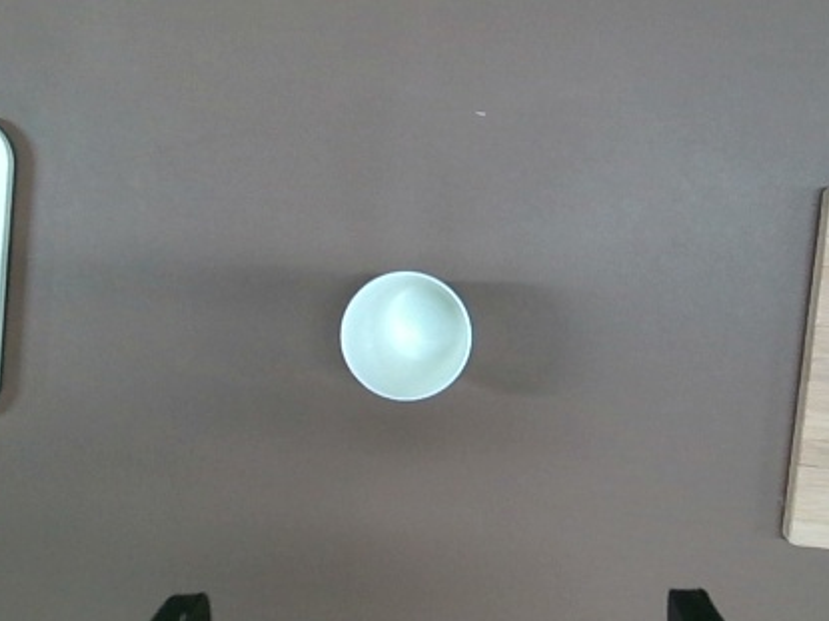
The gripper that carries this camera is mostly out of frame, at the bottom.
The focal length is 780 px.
How far does the hand need to go straight ahead to be even with the cup?

38 cm

left or right of the gripper, the cup?

Left

To center the gripper's aim on the cup, which vertical direction in the camera picture?

Up

